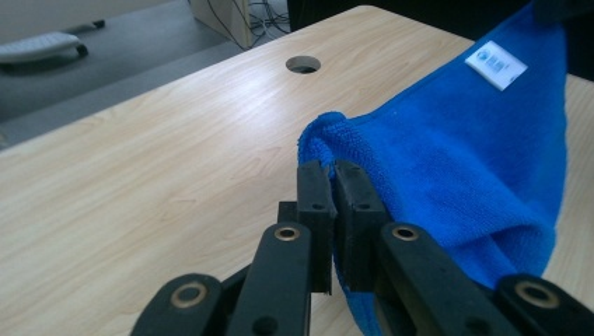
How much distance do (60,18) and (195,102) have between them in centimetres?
115.0

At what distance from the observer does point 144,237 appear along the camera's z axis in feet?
0.802

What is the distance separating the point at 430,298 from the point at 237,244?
20.6cm

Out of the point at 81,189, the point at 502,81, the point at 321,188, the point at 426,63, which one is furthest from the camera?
the point at 426,63

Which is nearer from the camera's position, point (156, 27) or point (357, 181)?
point (357, 181)

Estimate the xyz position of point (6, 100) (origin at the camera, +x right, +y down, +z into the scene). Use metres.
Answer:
(-1.271, -0.297, 1.320)

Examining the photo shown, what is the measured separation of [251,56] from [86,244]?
0.315 m

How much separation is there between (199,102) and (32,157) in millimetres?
174

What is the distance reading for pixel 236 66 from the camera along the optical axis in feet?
1.381

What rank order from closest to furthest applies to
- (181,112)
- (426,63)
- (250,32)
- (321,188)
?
(321,188) < (181,112) < (426,63) < (250,32)

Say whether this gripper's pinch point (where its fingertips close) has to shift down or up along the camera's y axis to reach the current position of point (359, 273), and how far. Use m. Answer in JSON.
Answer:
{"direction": "down", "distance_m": 0.021}

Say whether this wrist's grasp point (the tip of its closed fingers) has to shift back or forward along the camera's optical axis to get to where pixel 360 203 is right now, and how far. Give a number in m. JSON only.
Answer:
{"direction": "back", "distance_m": 0.034}

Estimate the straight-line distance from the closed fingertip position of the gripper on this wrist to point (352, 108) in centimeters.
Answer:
26.4

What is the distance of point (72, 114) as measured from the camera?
1263 mm

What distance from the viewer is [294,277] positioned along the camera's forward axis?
0.057 m

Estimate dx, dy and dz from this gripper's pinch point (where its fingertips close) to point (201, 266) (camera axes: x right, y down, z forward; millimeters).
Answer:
(-82, 67, 115)

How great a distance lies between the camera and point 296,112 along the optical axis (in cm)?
35.3

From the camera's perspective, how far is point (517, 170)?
187 mm

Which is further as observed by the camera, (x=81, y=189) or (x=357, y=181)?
(x=81, y=189)

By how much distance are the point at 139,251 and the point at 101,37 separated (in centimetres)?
196.0

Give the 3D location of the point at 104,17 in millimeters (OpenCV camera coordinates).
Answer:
(-760, -593, 1185)

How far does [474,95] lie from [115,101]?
4.817 feet

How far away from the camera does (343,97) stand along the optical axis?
37.5 cm

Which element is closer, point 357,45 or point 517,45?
point 517,45

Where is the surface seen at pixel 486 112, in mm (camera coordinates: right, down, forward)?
(118, -35, 189)

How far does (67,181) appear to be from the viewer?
0.282 metres

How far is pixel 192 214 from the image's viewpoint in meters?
0.259
